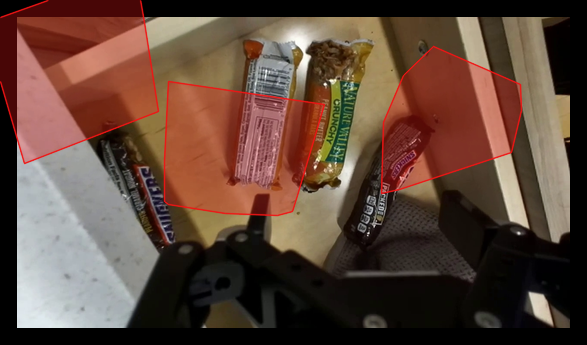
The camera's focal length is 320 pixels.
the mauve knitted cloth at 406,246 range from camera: 28 cm
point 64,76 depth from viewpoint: 17 cm
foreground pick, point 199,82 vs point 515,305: Point 515,305
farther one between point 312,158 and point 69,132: Point 312,158
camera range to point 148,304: 8 cm
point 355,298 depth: 8 cm
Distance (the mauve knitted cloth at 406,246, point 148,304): 25 cm
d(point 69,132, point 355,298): 14 cm
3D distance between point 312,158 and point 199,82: 11 cm
